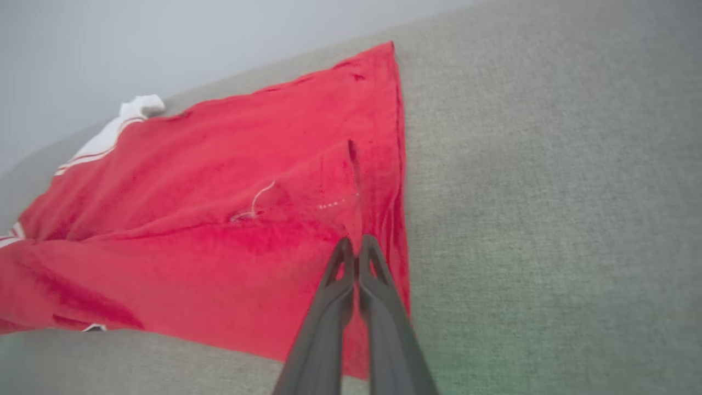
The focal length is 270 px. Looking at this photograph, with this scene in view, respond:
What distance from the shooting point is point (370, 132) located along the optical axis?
0.641 ft

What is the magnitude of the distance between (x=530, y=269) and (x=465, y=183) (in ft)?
0.20

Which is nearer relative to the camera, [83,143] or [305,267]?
[305,267]

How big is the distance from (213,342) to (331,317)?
147 millimetres

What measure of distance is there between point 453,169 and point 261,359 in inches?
6.60

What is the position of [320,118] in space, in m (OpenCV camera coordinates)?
(-0.024, -0.063, 0.221)

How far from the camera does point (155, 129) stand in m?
0.29

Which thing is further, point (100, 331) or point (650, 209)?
point (100, 331)

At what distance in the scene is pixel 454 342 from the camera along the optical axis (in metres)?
0.14

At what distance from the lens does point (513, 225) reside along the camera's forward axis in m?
0.15

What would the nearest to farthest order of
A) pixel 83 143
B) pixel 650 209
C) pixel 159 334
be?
pixel 650 209
pixel 159 334
pixel 83 143

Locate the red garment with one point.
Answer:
(191,208)

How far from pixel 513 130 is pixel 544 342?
4.99 inches

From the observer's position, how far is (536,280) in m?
0.14

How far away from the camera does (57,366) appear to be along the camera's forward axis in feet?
0.70

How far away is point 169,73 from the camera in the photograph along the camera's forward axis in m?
0.51

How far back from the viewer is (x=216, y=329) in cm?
17.2

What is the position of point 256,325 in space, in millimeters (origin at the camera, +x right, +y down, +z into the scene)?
(-57, 78, 164)
